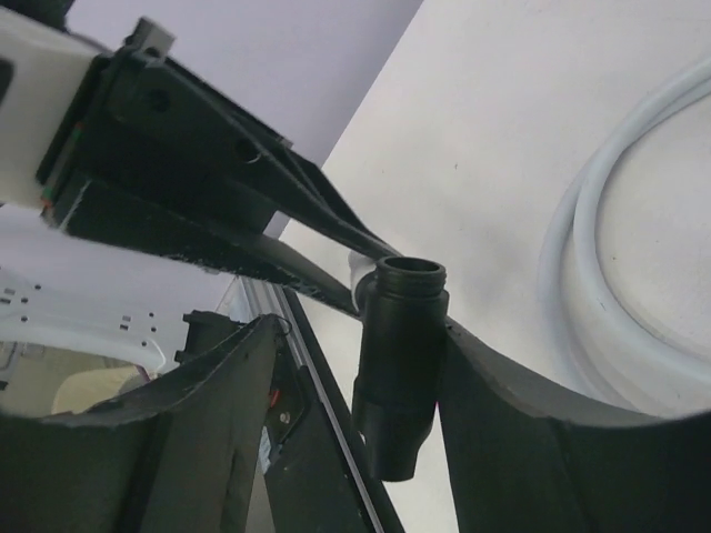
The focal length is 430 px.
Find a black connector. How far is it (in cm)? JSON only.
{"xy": [403, 343], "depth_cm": 12.6}
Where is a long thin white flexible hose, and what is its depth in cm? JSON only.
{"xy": [674, 376], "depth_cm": 25.5}
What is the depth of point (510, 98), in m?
0.44
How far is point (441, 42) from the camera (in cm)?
57.8
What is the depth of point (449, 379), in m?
0.12
